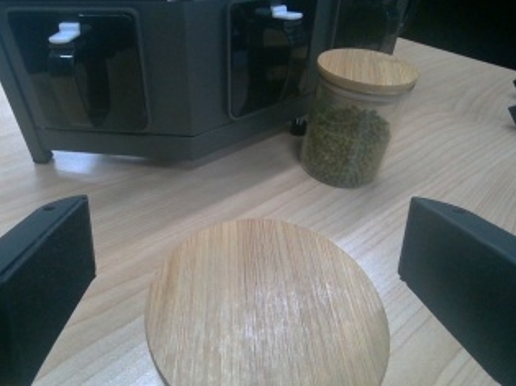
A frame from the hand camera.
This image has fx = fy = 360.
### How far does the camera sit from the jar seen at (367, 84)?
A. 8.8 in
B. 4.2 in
A.

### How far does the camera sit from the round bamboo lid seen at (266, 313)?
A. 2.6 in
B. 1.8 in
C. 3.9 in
C.

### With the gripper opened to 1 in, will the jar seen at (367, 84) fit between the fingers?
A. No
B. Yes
A.

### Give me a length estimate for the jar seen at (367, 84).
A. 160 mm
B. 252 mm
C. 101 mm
C.

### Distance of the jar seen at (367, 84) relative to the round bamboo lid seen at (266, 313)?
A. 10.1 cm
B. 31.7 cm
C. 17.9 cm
C.

